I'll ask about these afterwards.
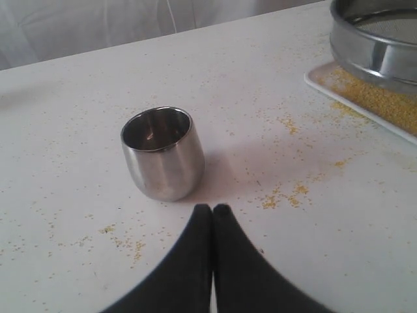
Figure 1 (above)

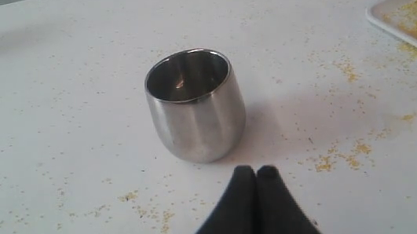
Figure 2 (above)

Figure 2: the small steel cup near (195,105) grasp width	7 centimetres.
